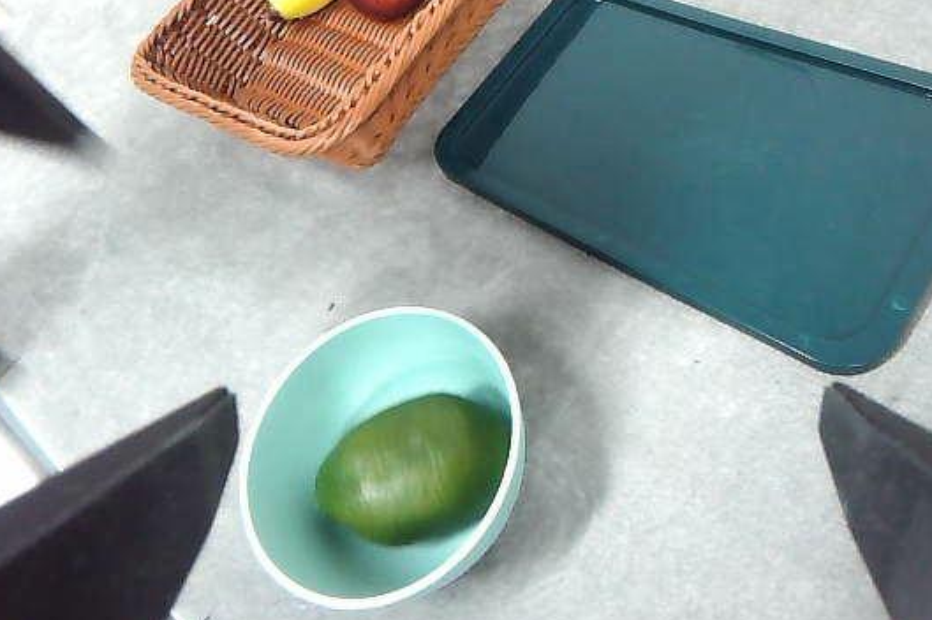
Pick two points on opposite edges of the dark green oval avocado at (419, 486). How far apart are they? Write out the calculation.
Actual size ≈ 5.3 cm
Edges: (399, 404), (432, 536)
Size in pixels = √((432 − 399)² + (536 − 404)²) = 136 px
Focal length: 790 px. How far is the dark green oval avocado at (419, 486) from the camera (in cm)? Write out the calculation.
Distance from the camera = focal length × actual size / size in pixels = 790 × 5.3 / 136 = 30.8 cm
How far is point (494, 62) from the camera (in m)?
0.501
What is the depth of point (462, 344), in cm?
34.7
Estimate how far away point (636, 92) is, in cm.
45.0
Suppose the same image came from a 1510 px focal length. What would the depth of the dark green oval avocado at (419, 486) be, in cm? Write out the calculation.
Distance from the camera = focal length × actual size / size in pixels = 1510 × 5.3 / 136 = 58.8 cm
